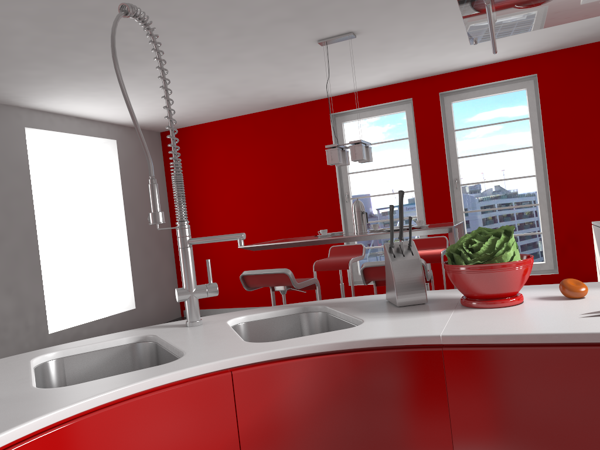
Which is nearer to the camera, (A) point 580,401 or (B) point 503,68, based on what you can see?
(A) point 580,401

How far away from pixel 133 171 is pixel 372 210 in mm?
3079

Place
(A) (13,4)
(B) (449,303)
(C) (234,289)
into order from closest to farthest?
(B) (449,303)
(A) (13,4)
(C) (234,289)

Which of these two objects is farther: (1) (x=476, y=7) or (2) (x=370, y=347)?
(1) (x=476, y=7)

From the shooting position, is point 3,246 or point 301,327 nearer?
point 301,327

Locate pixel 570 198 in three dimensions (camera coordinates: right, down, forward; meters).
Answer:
(2.79, -0.27, 5.36)

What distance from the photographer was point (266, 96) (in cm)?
590

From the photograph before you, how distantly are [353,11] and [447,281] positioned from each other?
10.9 ft

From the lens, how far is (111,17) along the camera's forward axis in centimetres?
337

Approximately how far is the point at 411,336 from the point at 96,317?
5595 mm

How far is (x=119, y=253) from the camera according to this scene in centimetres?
651

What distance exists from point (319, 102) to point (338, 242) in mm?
2878

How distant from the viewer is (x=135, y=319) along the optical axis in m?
6.44

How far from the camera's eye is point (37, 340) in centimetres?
513

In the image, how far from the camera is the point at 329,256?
5384mm

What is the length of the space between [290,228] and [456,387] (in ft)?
18.1

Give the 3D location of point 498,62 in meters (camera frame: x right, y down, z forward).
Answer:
(2.12, -1.74, 5.55)

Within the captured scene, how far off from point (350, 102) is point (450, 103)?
116 cm

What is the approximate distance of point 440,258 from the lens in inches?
181

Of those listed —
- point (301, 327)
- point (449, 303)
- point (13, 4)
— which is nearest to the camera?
point (449, 303)

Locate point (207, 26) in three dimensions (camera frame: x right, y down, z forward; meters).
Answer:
(-0.66, -1.41, 3.70)

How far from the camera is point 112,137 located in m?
6.37

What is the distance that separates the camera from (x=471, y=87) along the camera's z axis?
5.69 m
